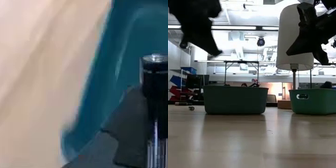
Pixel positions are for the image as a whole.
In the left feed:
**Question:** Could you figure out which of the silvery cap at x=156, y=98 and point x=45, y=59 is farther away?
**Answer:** point x=45, y=59

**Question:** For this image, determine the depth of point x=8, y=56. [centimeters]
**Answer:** 27.0

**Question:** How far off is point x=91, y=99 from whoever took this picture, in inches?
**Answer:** 9.1

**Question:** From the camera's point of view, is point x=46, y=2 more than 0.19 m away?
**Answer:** Yes

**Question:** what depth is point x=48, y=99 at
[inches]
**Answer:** 10.1

